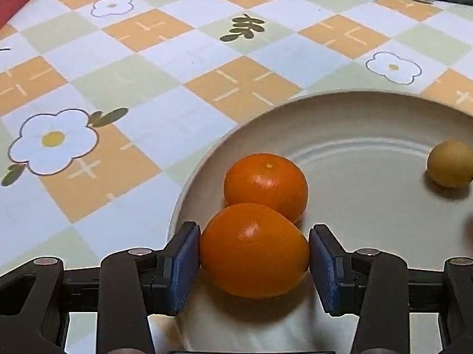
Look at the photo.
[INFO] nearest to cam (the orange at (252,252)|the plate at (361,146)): the orange
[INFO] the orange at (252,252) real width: 3.8 cm
